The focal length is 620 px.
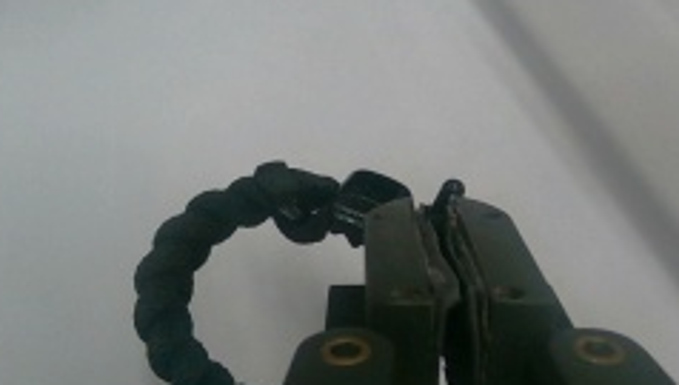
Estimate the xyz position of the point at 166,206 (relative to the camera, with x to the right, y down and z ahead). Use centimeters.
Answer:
(-4.7, 0.4, 17.4)

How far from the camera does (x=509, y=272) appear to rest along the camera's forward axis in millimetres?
81

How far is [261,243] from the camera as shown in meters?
0.165

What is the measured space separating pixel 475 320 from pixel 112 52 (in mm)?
172

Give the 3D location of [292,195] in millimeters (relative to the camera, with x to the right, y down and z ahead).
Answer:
(-7, 1, 98)

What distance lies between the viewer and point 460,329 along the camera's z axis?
82 mm

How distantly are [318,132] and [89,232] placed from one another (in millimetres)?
69

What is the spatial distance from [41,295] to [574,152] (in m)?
0.148

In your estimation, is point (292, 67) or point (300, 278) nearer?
point (300, 278)

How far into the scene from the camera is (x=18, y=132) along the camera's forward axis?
0.194 metres

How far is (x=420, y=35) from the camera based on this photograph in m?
0.202

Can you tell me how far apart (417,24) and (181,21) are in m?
0.080

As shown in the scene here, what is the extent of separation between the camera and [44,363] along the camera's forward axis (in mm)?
153

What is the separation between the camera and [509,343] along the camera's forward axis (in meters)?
0.073

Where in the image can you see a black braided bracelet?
(186, 289)

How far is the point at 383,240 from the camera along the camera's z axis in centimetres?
9.2

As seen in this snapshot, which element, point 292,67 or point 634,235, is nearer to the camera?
point 634,235

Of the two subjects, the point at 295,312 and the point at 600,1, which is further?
the point at 600,1
